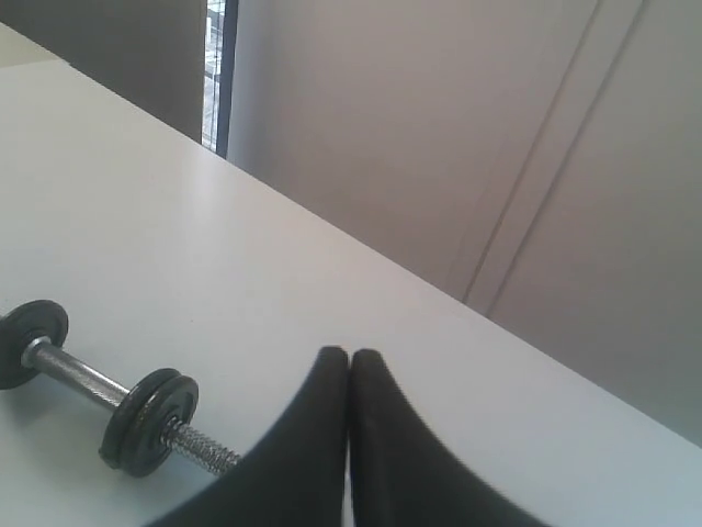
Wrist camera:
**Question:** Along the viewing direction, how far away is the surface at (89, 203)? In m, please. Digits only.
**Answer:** 0.805

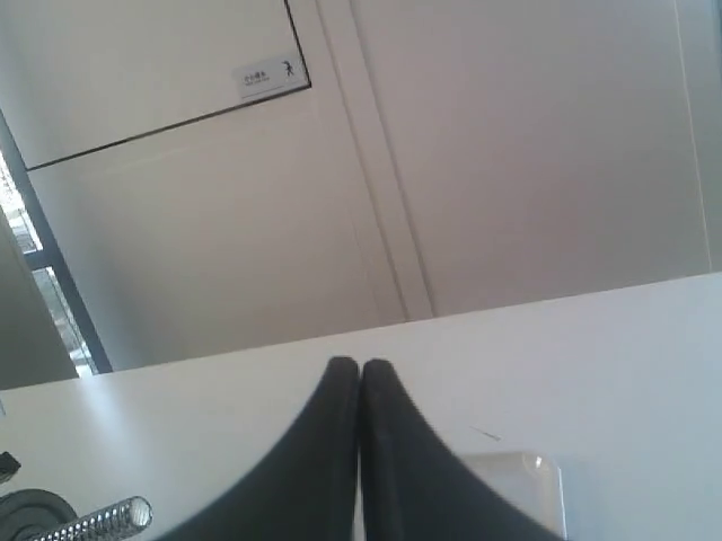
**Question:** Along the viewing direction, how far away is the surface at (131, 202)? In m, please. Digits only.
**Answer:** 1.243

